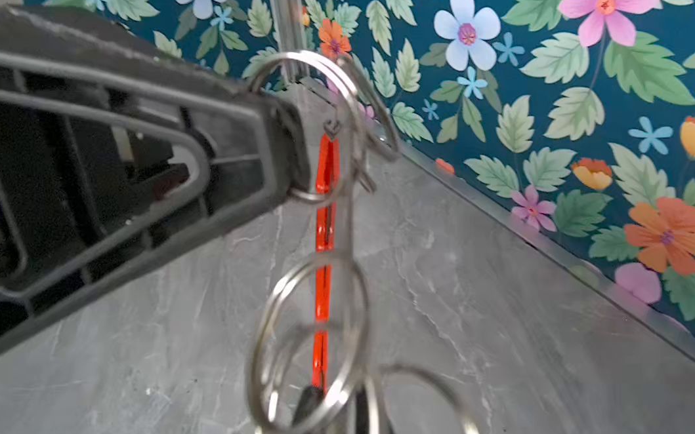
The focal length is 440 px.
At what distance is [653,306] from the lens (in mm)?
479

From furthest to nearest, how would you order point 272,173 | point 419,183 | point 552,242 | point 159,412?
point 419,183
point 552,242
point 159,412
point 272,173

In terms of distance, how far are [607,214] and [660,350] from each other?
0.124 meters

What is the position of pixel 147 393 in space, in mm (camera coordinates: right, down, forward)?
(-189, 154, 439)

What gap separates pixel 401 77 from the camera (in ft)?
1.962

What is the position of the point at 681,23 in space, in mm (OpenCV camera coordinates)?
(255, -140, 328)

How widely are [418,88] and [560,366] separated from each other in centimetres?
34.5

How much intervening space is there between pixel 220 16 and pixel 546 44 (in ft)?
1.605

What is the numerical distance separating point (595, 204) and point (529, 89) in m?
0.132

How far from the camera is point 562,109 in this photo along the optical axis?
1.457 feet

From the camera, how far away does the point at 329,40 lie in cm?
69.0

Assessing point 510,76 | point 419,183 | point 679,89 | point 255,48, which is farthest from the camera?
point 255,48

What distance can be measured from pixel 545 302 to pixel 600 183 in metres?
0.126

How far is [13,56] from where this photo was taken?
69 millimetres

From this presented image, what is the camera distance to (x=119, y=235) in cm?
8.0

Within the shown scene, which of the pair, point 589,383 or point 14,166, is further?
point 589,383

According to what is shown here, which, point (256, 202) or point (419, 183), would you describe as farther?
point (419, 183)

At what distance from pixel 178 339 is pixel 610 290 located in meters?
0.454

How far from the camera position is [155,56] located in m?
0.078

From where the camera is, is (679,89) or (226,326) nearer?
(679,89)

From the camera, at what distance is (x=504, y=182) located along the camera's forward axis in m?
0.552

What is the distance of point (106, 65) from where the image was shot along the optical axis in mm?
72

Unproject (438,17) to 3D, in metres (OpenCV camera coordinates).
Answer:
(0.107, -0.222, 0.498)
